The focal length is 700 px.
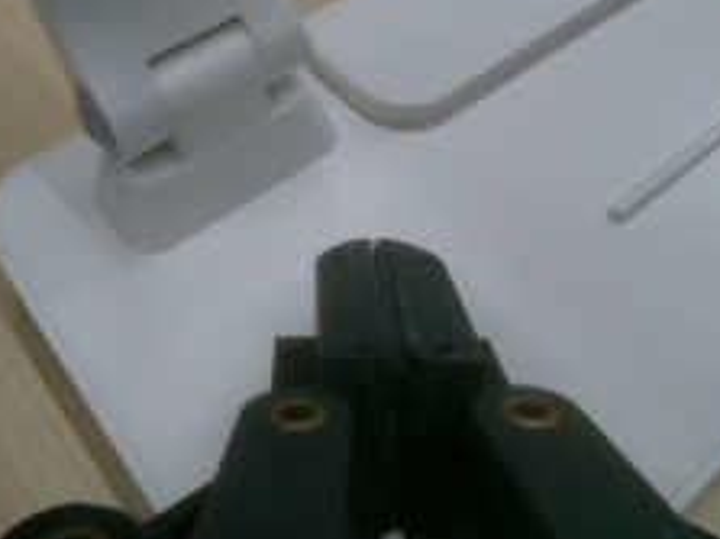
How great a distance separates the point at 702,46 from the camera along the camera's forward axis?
158 mm

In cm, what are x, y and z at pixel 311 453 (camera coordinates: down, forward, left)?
(1.7, 6.3, 0.4)

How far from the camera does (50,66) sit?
182 mm

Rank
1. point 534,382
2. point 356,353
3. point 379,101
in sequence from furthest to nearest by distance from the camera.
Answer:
point 379,101 → point 534,382 → point 356,353

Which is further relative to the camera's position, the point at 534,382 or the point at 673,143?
the point at 673,143

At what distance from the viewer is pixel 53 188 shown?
0.132 m

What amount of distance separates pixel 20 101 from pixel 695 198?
15.7 cm

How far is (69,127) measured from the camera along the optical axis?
0.169 metres

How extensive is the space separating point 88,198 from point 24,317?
0.092ft

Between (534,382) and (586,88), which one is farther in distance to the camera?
(586,88)

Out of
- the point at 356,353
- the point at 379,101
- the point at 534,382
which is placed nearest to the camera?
the point at 356,353

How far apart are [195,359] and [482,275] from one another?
5.1cm

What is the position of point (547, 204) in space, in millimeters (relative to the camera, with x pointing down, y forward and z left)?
(-12, 133, -34)

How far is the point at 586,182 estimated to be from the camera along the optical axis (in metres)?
0.136

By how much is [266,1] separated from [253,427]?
0.257 feet

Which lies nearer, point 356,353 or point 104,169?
point 356,353

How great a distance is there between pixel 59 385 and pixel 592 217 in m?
0.103

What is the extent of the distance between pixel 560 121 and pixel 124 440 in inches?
4.04

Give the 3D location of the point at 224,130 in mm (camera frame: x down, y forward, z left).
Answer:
(-24, 121, 24)

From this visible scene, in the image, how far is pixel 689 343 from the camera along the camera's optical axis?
0.118m

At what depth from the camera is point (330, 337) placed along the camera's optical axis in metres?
0.079

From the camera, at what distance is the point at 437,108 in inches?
5.61

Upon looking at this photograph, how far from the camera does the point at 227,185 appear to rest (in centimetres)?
12.7
